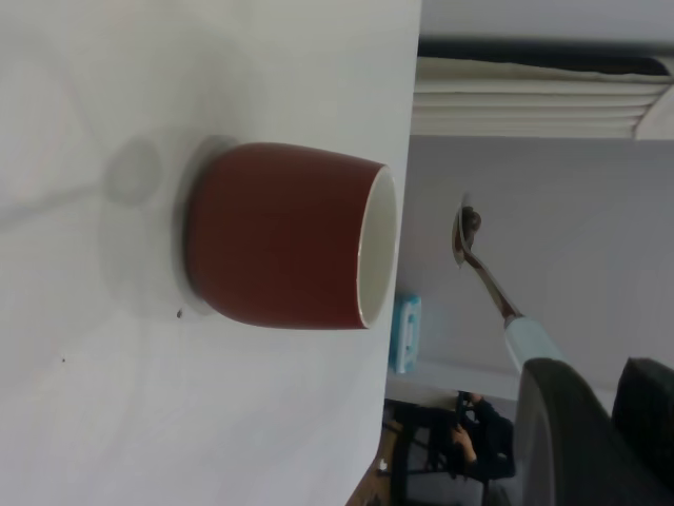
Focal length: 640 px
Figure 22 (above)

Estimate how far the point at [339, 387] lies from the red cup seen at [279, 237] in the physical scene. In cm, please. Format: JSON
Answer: {"value_cm": 35.6}
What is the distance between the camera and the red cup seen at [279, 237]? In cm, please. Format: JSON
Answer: {"value_cm": 28.9}
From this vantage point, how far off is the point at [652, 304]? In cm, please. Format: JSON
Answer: {"value_cm": 144.9}
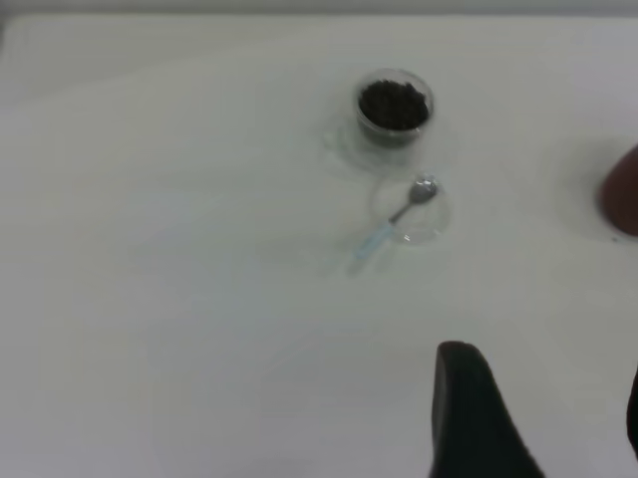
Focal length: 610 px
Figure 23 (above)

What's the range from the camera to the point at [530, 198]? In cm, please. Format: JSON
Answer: {"value_cm": 67.5}
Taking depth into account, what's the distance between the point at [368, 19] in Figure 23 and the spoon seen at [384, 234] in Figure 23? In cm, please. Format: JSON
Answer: {"value_cm": 30.9}
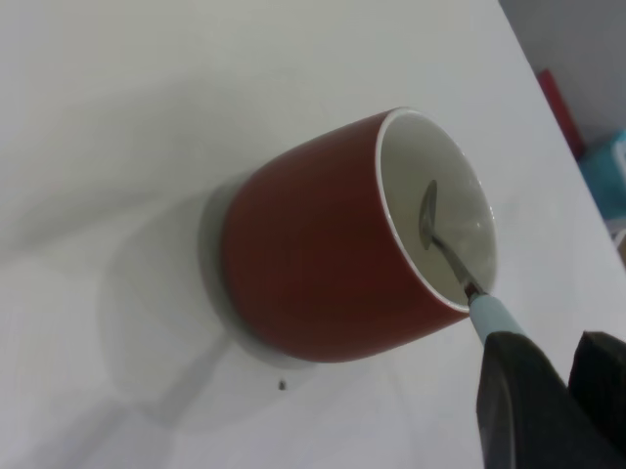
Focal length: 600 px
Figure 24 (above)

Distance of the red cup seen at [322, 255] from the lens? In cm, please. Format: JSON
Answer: {"value_cm": 21.4}
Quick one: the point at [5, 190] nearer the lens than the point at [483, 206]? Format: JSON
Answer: {"value": true}
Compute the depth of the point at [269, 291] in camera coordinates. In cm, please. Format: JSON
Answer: {"value_cm": 23.0}
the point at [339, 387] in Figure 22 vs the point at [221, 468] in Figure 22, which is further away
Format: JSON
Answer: {"value": "point at [339, 387] in Figure 22"}
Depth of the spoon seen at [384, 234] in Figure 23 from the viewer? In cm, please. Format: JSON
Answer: {"value_cm": 64.0}
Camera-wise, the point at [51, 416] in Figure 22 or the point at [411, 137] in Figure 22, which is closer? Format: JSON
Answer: {"value": "point at [51, 416] in Figure 22"}
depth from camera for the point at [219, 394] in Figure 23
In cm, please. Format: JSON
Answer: {"value_cm": 55.4}
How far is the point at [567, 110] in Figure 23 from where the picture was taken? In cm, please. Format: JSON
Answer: {"value_cm": 73.7}
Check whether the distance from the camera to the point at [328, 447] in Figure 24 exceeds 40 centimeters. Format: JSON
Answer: {"value": false}
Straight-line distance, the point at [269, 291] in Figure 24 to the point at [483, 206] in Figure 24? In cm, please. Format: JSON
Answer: {"value_cm": 10.2}
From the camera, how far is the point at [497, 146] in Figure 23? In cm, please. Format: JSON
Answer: {"value_cm": 70.3}
